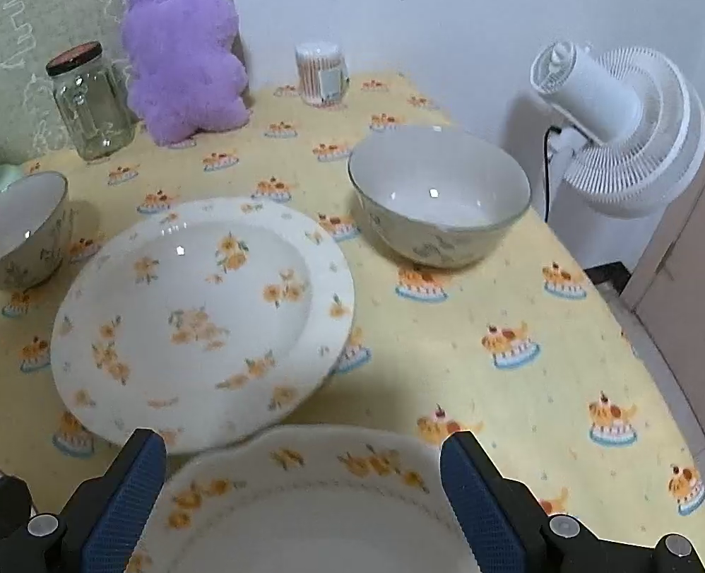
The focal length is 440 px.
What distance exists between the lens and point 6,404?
23.9cm

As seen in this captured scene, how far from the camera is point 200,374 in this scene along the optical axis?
0.25 meters

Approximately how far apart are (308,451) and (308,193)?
24.3 centimetres

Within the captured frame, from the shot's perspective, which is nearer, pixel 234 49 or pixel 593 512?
pixel 593 512

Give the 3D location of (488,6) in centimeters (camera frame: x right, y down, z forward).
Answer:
(21.8, -42.7, 54.2)

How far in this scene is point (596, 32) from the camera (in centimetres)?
60.1

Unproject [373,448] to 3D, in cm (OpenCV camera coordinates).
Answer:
(1.1, 7.7, 19.7)

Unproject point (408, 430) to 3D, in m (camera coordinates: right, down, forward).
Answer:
(0.033, 0.081, 0.236)

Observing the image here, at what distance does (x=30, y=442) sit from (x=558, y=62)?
2.290ft

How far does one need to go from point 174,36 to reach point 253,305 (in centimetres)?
32.6

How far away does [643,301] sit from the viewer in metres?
1.14

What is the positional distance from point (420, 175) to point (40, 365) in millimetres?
327

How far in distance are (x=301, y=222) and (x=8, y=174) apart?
0.44 metres

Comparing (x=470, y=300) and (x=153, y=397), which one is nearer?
(x=153, y=397)

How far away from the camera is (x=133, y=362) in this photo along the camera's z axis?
255mm

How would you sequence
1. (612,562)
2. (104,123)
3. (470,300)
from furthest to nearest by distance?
(104,123)
(470,300)
(612,562)

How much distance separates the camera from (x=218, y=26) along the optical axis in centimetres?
40.1

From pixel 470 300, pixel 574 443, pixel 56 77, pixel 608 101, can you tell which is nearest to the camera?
pixel 574 443

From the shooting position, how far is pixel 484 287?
307mm

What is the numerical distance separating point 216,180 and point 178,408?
253 millimetres

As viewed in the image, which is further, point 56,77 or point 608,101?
point 608,101

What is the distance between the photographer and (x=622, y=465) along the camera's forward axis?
8.44 inches

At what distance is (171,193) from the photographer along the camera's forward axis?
39.2 cm
